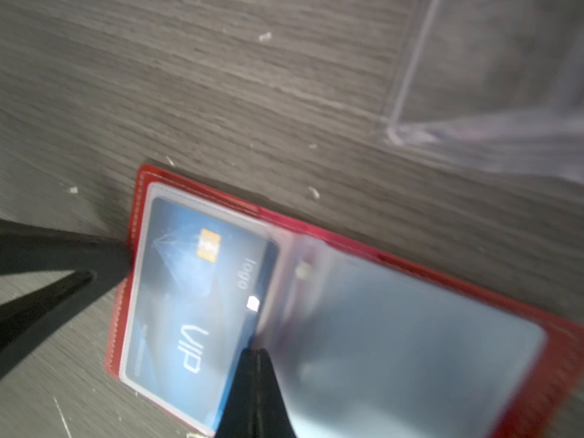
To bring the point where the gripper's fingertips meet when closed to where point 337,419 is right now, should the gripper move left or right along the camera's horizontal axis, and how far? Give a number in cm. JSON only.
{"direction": "right", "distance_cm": 3.1}

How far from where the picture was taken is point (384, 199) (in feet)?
0.280

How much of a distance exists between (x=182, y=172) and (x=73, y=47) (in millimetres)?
75

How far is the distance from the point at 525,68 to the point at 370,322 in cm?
8.0

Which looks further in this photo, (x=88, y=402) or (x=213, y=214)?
(x=88, y=402)

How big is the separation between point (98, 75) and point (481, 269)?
16.0 centimetres

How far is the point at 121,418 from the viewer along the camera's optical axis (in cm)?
12.6

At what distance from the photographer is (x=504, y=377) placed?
8.6 centimetres

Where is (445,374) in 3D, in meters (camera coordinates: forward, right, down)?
(0.088, 0.049, 0.048)

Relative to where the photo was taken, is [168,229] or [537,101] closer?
[537,101]

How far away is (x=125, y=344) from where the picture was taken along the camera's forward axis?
11.3 centimetres

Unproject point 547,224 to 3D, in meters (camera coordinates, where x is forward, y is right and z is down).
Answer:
(0.079, 0.070, 0.001)

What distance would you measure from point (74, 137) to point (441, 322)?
0.167 meters

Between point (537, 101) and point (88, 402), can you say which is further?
point (88, 402)

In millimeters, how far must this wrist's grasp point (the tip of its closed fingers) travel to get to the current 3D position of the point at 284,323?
18

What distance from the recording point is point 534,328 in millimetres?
83

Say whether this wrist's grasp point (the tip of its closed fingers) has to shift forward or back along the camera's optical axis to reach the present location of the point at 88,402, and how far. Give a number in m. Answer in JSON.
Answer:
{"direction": "forward", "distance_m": 0.037}

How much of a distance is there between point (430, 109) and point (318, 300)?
6.7 cm

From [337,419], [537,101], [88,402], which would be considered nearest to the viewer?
[537,101]

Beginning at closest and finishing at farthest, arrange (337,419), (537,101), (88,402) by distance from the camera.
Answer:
(537,101)
(337,419)
(88,402)

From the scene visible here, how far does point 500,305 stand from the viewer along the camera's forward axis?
3.32 inches

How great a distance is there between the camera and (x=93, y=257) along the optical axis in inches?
3.40

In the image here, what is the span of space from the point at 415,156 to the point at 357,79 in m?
0.029

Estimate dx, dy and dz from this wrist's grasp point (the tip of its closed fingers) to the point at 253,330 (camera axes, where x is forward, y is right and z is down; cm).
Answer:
(0.5, -0.1, -0.9)

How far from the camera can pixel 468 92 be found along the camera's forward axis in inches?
3.02

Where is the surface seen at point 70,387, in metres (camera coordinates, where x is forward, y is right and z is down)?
(0.132, -0.136, 0.097)

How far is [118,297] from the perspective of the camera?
112mm
